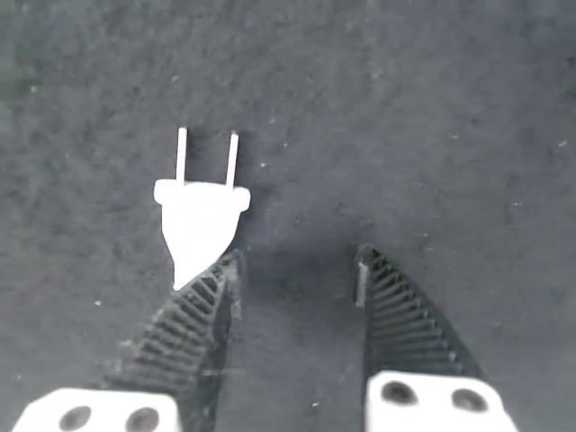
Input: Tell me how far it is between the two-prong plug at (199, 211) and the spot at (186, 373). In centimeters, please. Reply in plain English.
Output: The Euclidean distance from the two-prong plug at (199, 211) to the spot at (186, 373) measures 4.2 cm.
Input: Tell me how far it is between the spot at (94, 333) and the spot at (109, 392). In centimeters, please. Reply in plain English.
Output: The Euclidean distance from the spot at (94, 333) to the spot at (109, 392) measures 6.1 cm.
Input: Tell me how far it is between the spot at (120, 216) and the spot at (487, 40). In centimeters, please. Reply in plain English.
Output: The Euclidean distance from the spot at (120, 216) to the spot at (487, 40) measures 10.6 cm.
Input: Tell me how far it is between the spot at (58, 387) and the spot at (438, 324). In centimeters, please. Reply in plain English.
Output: The Euclidean distance from the spot at (58, 387) to the spot at (438, 324) measures 12.2 cm.
